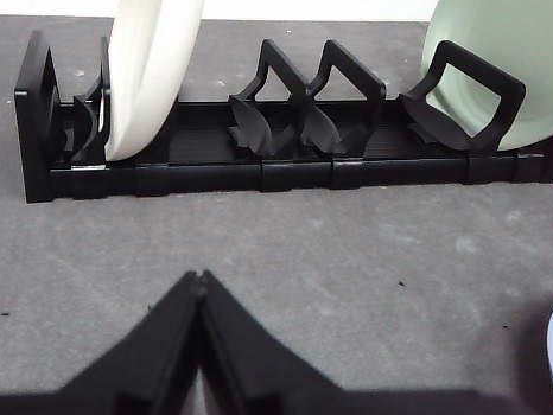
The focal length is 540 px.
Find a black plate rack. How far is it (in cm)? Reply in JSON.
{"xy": [300, 142], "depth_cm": 42.0}
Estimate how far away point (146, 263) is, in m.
0.311
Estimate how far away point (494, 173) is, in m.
0.407
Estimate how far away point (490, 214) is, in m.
0.378
